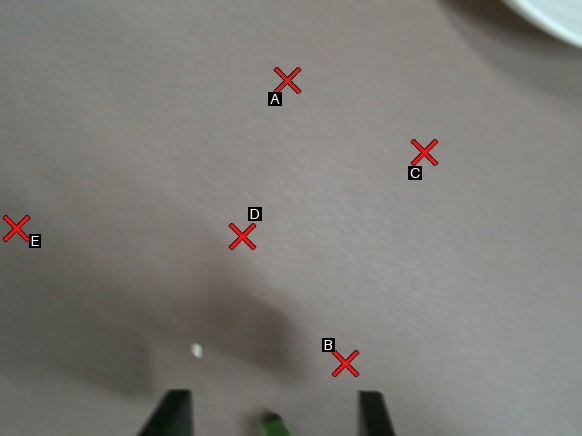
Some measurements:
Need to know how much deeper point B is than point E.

It's 3.3 centimetres deeper.

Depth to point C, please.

Roughly 18.1 centimetres.

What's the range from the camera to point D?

17.1 centimetres from the camera.

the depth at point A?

16.7 centimetres from the camera.

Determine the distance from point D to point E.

Close to 7.0 centimetres.

